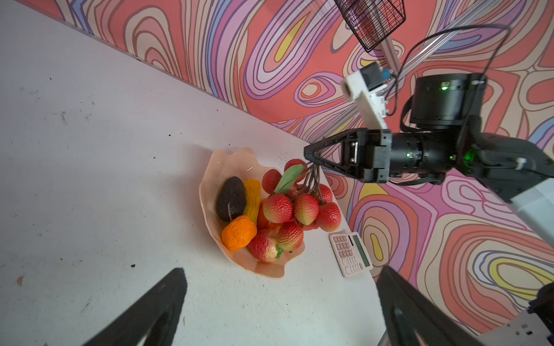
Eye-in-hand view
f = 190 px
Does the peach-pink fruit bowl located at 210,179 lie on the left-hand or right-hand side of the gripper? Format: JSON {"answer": "left"}
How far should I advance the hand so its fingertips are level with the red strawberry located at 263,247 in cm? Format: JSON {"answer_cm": 18.1}
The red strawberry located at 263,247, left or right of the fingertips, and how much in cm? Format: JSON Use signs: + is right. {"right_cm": -2.3}
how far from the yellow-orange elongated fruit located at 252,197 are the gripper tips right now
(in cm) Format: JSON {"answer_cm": 30.3}
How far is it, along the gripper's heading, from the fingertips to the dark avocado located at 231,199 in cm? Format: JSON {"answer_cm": 22.3}
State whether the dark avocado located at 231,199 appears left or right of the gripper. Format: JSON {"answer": "left"}
